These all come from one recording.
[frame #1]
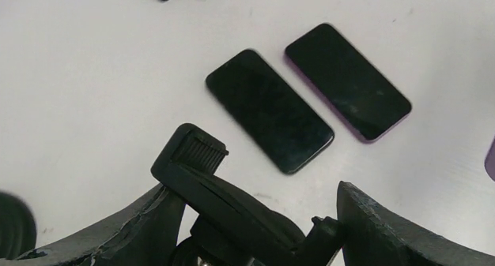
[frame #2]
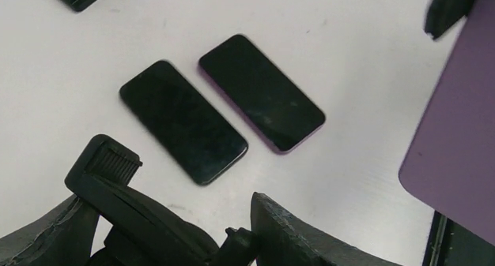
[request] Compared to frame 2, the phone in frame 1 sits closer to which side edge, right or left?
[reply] Right.
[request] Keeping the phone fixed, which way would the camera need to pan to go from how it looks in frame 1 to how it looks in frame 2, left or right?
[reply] Right.
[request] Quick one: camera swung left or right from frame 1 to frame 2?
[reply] Right.
